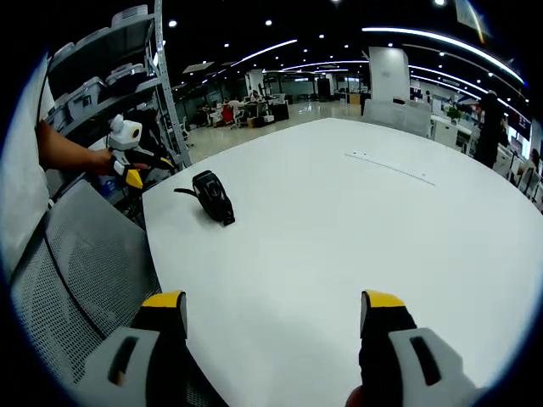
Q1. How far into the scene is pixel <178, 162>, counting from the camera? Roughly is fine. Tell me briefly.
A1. Estimated at 40 inches.

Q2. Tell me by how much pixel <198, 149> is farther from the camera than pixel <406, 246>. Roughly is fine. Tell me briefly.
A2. Just about 130 inches.

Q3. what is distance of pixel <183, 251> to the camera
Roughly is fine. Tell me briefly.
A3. 11 inches, roughly.

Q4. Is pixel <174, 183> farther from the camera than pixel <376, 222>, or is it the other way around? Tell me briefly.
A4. Pixel <174, 183> is deeper.

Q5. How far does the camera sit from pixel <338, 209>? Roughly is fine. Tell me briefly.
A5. Its depth is about 12 inches.

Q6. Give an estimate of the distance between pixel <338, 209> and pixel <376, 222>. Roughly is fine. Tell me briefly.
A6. I'd say 3 inches.

